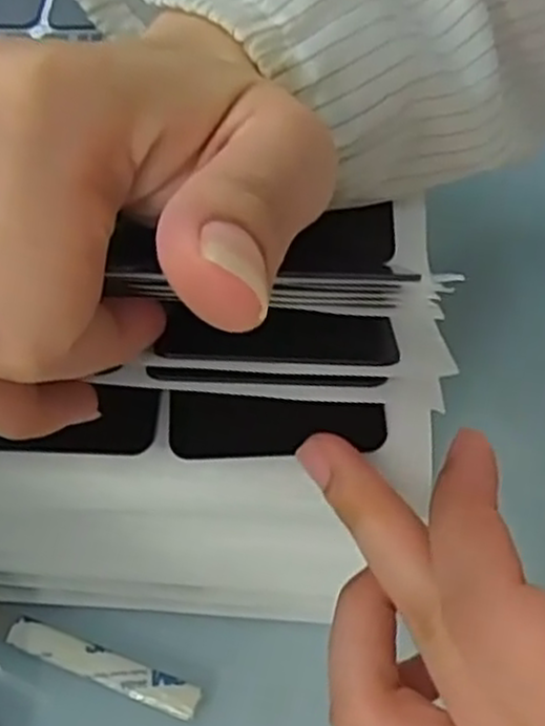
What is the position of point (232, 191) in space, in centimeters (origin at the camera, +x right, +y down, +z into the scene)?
(-0.6, -2.6, 12.6)

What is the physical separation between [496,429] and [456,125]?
0.905 feet

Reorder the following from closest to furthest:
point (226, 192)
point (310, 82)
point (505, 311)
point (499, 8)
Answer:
point (226, 192) < point (310, 82) < point (499, 8) < point (505, 311)

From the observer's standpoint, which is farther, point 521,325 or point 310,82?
point 521,325

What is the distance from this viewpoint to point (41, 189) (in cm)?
13.6

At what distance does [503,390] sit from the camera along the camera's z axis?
452 mm

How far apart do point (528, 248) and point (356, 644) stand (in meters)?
0.292

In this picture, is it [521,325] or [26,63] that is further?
[521,325]

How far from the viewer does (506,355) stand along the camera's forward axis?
1.463 ft

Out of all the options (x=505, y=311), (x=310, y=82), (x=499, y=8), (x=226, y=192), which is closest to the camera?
(x=226, y=192)

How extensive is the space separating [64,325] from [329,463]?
0.253 feet

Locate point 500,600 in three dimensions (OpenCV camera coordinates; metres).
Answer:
(0.044, 0.046, 0.153)

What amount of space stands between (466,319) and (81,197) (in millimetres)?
337

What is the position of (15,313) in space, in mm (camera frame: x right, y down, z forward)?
(-45, -8, 140)

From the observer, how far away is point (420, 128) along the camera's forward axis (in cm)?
21.0

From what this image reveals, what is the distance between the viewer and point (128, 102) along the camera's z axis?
14.1 cm

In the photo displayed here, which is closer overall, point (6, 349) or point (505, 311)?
point (6, 349)

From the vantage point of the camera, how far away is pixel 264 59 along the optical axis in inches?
7.29

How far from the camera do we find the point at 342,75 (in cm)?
19.1

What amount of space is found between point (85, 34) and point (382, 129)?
13.2 centimetres

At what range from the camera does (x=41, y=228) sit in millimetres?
137

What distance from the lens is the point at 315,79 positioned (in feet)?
0.619

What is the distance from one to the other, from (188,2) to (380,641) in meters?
0.159
